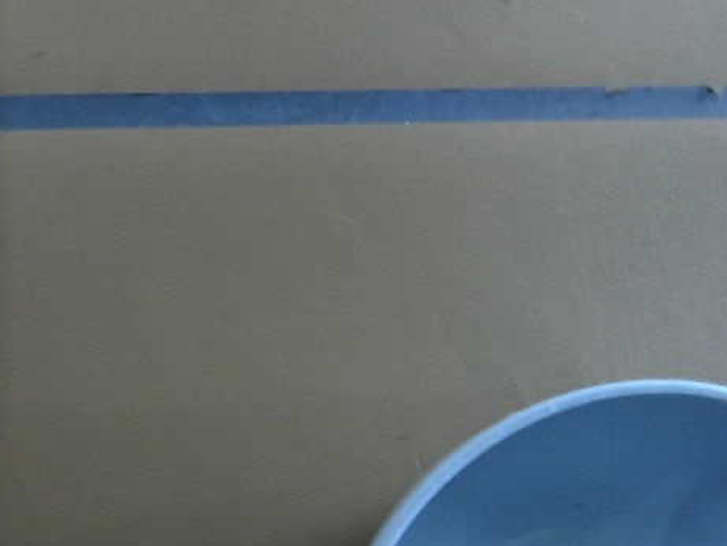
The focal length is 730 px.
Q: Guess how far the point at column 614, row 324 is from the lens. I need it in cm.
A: 21.1 cm
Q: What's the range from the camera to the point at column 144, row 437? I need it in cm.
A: 18.8 cm
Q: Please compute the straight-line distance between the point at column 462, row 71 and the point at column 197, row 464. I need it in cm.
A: 13.2 cm
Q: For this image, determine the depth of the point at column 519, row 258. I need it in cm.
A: 21.0 cm
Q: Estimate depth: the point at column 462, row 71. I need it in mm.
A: 216 mm
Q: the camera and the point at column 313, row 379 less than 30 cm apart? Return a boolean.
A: true
